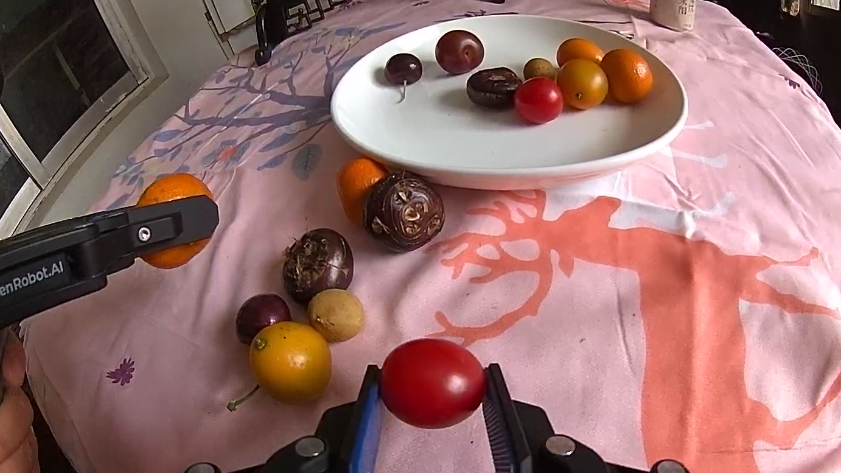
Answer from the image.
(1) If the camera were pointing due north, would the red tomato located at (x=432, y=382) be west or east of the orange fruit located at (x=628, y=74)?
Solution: west
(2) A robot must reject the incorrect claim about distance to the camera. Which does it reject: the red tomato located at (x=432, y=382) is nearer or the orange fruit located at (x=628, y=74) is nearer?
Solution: the orange fruit is nearer
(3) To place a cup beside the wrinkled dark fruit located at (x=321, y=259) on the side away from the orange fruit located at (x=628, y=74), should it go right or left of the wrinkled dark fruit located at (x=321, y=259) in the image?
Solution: left
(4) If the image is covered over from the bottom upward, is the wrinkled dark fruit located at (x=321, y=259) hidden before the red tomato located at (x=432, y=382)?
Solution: no
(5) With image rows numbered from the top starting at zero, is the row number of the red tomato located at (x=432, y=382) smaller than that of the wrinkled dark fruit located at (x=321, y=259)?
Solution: no
